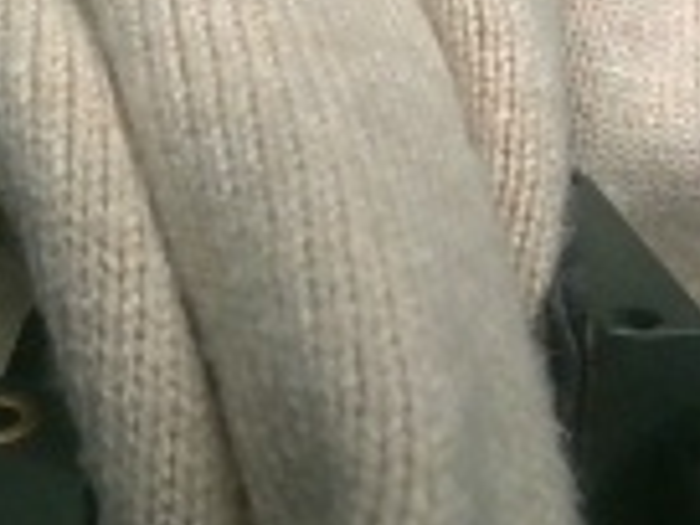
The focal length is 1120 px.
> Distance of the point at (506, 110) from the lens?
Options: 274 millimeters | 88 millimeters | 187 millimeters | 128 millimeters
88 millimeters
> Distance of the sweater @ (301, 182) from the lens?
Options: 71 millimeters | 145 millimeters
71 millimeters
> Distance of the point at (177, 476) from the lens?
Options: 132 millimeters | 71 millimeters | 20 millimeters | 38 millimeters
71 millimeters
